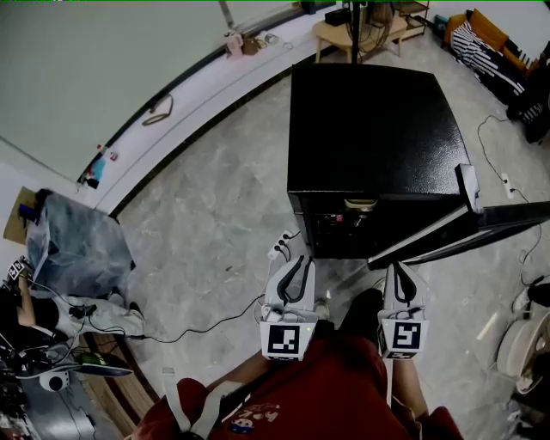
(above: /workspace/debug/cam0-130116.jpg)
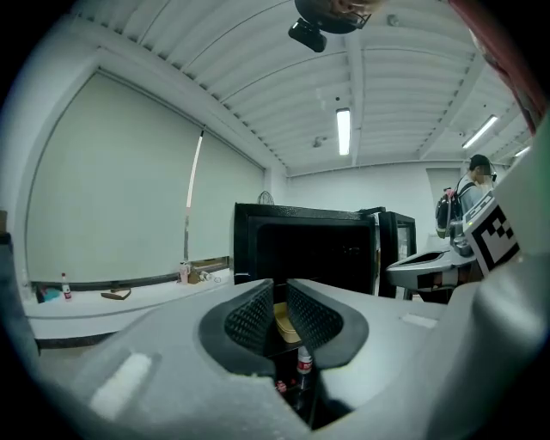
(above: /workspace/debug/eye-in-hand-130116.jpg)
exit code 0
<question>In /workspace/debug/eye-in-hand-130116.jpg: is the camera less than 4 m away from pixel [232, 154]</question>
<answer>yes</answer>
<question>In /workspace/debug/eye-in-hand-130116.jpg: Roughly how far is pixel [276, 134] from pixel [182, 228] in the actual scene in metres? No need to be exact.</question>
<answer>2.3 m</answer>
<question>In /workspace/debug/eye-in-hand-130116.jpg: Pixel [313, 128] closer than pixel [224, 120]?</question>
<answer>no</answer>
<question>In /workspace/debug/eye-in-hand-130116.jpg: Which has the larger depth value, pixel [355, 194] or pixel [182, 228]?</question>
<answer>pixel [355, 194]</answer>
